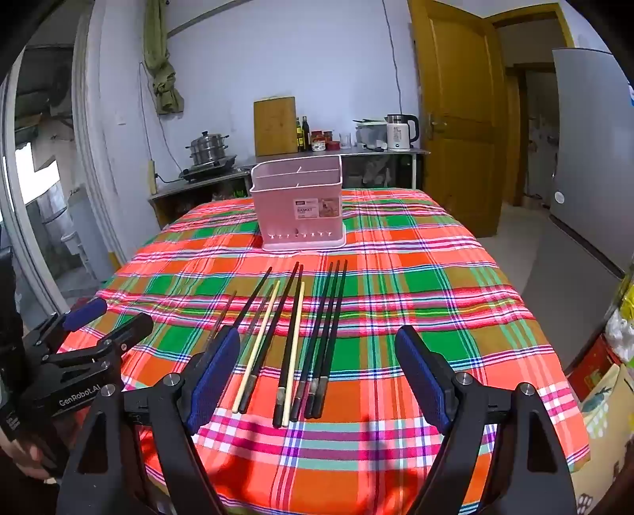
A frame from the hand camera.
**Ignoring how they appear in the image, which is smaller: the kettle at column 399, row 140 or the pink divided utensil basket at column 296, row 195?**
pink divided utensil basket

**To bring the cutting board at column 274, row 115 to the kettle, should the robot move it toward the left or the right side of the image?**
right

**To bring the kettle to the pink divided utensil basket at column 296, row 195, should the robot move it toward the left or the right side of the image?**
left

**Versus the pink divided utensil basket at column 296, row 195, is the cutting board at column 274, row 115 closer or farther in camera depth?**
farther

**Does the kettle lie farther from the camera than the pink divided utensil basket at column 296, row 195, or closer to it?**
farther

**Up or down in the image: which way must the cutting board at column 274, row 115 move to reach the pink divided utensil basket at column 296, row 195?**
down

